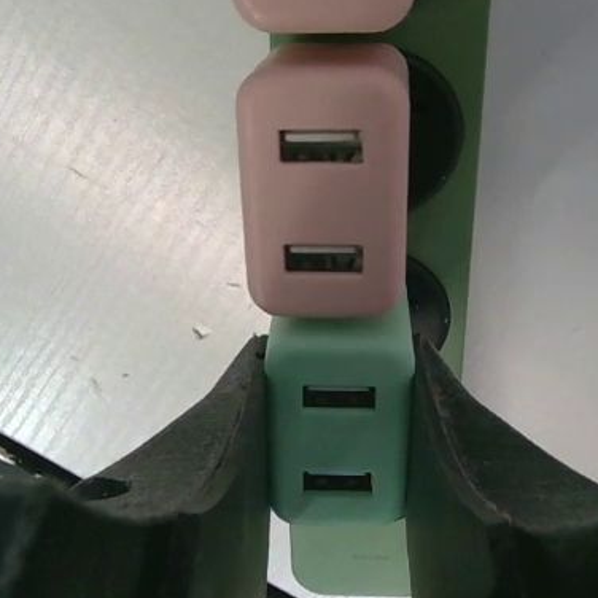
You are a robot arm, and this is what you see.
Before I do anything, I need to know how wide the pink USB charger plug at pixel (322,100) is. Measure in millimetres. I'd estimate 25 millimetres.
In the real world, how long is the pink USB charger plug at pixel (322,100)? Measure in millimetres. Roughly 43 millimetres at its longest.
Which of the two, the pink USB charger plug at pixel (322,100) or the green power strip at pixel (350,557), is further from the camera? The green power strip sits farther back.
